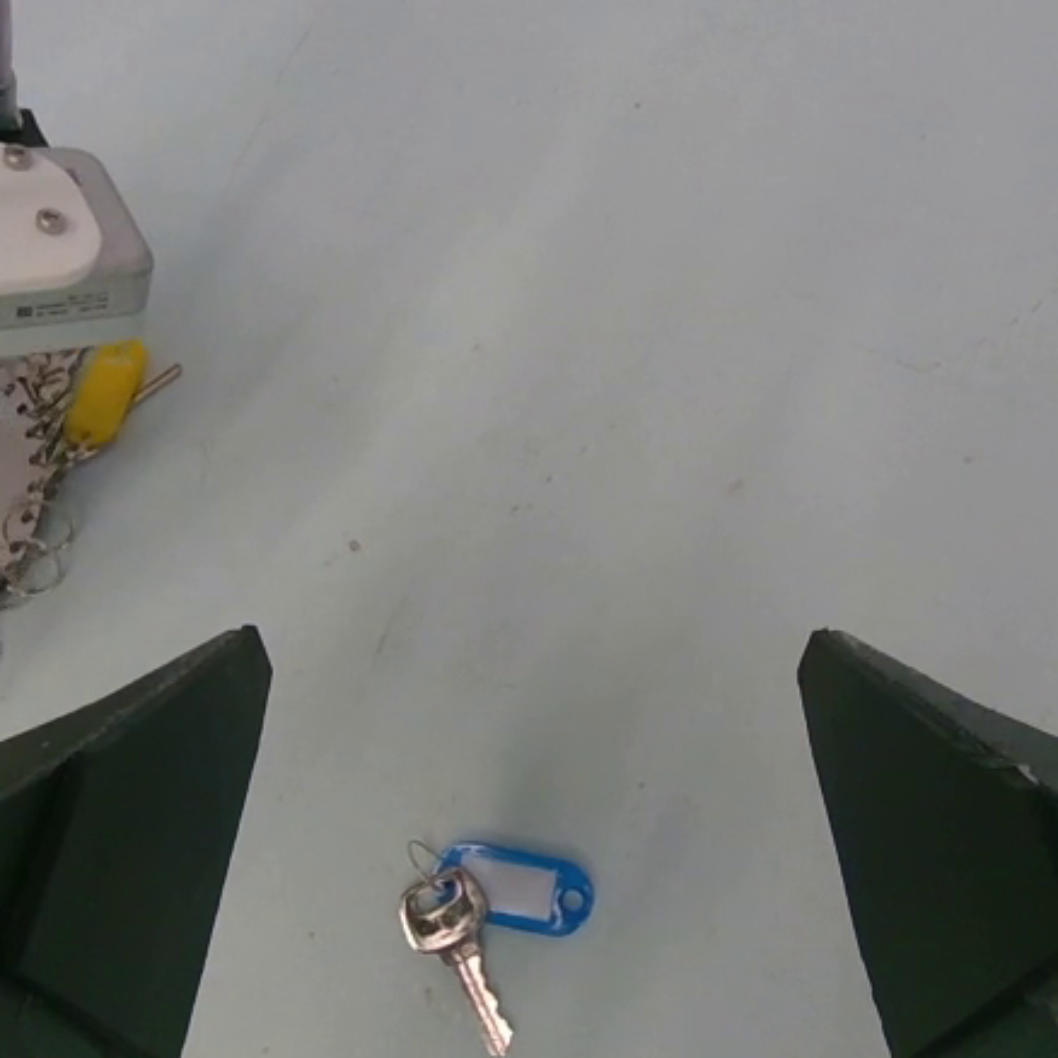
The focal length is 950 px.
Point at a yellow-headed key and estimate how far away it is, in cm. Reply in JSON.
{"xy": [112, 380], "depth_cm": 35.9}
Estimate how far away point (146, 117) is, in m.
0.410
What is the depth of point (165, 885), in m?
0.111
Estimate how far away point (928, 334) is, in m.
0.340
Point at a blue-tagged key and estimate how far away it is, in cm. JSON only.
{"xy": [537, 894], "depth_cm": 28.3}
